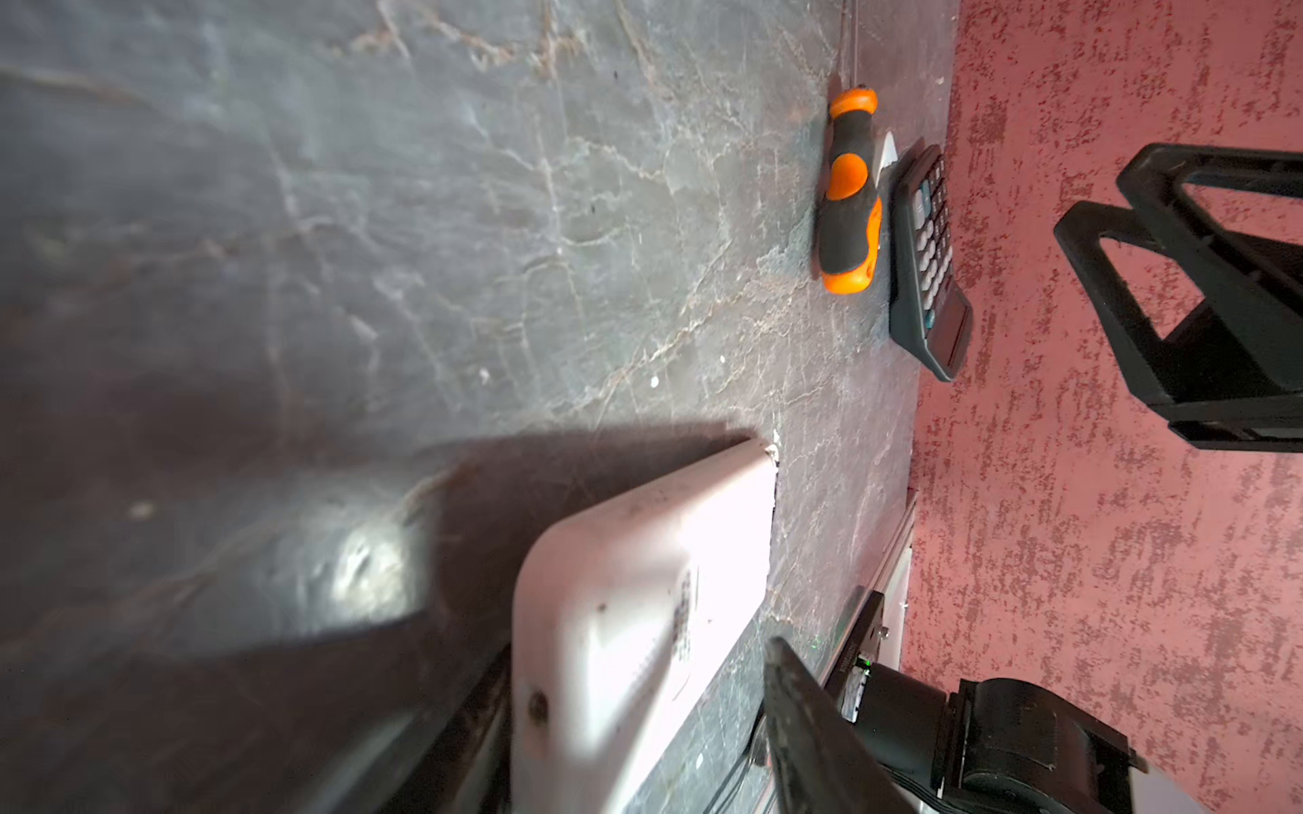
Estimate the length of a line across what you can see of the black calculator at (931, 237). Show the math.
Actual span ≈ 15.9 cm
Opposite edges: (930, 369), (933, 145)
Span in the image = sqrt((933 - 930)^2 + (369 - 145)^2) = 224 px
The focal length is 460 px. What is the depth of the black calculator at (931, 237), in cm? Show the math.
Depth = focal length * actual span / span in the image = 460 * 15.9 / 224 = 32.7 cm
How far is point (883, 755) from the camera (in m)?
0.292
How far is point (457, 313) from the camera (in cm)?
8.1
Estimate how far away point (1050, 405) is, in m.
0.488
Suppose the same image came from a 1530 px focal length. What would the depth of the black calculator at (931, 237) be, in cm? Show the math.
Depth = focal length * actual span / span in the image = 1530 * 15.9 / 224 = 108.6 cm
